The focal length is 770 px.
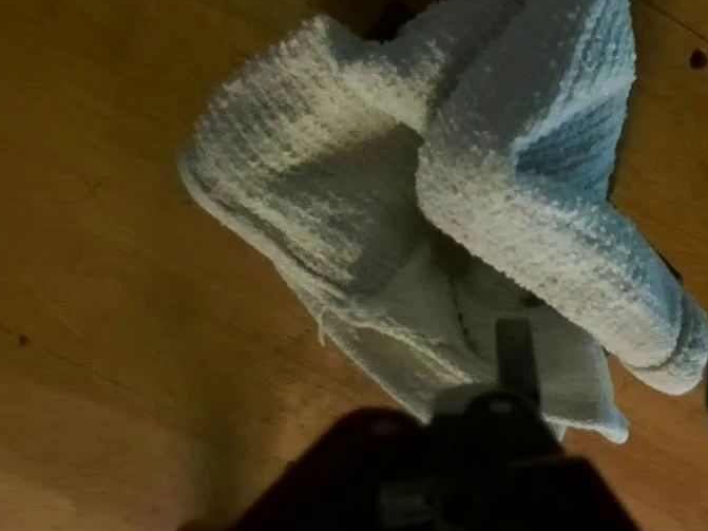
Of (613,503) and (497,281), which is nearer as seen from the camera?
(613,503)

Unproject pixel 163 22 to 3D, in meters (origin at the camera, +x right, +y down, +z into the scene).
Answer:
(-0.087, -0.114, 0.382)

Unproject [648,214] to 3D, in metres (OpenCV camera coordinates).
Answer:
(0.150, -0.026, 0.378)

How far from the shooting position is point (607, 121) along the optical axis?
0.214 meters

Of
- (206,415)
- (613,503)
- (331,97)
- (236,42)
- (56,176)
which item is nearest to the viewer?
(613,503)

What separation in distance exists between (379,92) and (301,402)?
0.244 metres

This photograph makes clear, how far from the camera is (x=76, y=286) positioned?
42.8 cm

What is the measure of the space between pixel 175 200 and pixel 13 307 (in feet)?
0.347

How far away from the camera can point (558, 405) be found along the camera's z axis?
23.9 cm

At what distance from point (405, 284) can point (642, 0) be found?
0.199 metres

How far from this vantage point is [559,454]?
4.04 inches

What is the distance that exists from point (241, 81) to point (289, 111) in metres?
0.017

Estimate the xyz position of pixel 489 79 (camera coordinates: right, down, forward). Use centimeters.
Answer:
(3.5, -4.9, 19.9)

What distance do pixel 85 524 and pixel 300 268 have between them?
291mm

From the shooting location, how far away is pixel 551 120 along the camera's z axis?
7.46 inches

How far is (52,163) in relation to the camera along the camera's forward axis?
41.0 centimetres

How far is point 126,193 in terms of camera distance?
1.342ft

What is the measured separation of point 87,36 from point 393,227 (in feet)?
0.693

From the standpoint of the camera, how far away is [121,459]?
0.456 metres

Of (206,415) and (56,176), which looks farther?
(206,415)

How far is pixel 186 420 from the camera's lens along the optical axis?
444 mm

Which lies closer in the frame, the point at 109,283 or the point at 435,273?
the point at 435,273

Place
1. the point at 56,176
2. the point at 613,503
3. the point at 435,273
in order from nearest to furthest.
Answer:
1. the point at 613,503
2. the point at 435,273
3. the point at 56,176
